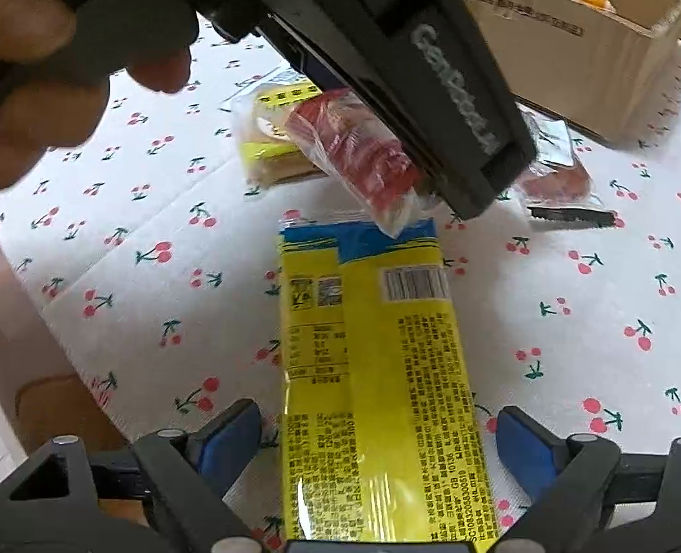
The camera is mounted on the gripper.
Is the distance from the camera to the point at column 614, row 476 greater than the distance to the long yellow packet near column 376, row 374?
no

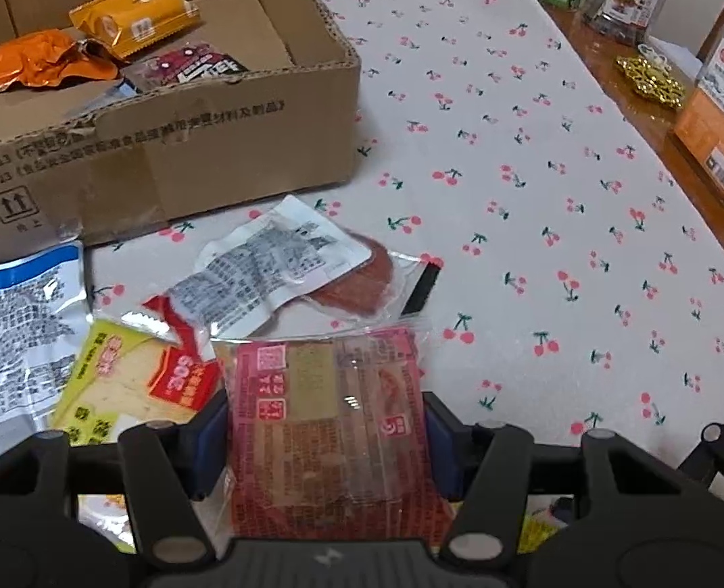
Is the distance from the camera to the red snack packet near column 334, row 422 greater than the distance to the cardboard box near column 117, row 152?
no

